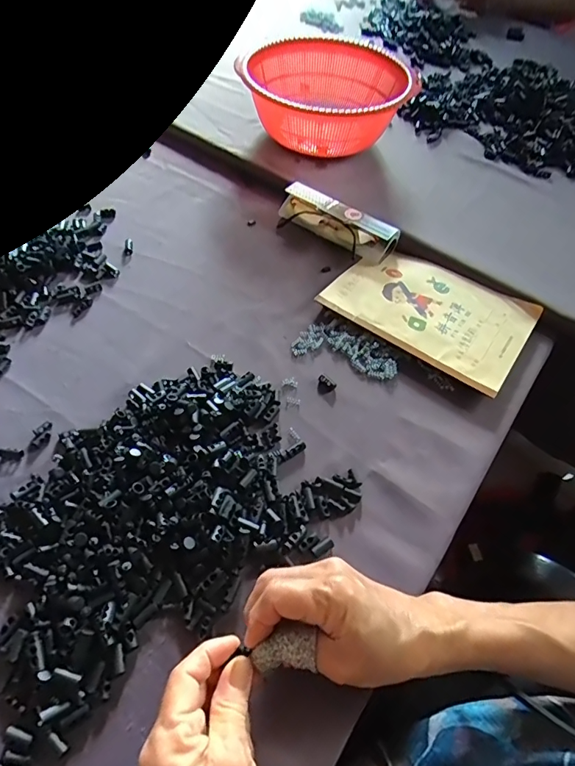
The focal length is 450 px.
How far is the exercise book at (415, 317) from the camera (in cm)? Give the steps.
Edge pixels: (354, 263), (519, 355)
Real span ≈ 20.6 cm
Apparent span = √((519 - 354)² + (355 - 263)²) = 189 px
Depth = focal length × real span / apparent span = 450 × 20.6 / 189 = 49.0 cm
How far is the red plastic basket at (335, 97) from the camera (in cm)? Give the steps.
Edge pixels: (237, 75), (414, 75)
Real span ≈ 26.2 cm
Apparent span = 414 - 237 = 177 px
Depth = focal length × real span / apparent span = 450 × 26.2 / 177 = 66.6 cm
